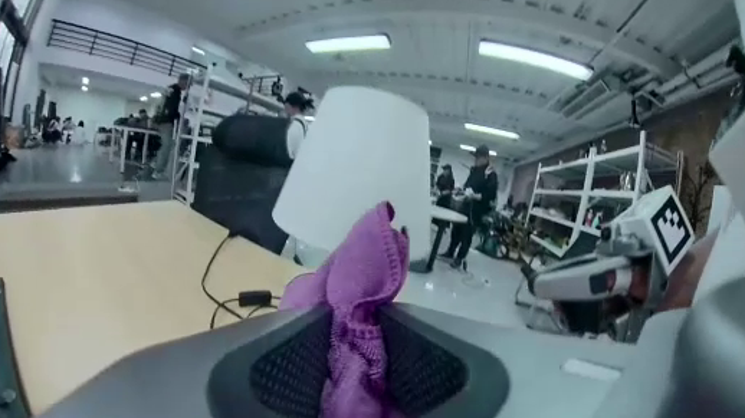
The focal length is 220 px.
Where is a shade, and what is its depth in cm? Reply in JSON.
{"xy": [363, 154], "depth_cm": 20.1}
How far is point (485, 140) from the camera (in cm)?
459.1
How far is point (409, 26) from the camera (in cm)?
221.7
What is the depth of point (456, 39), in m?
2.210
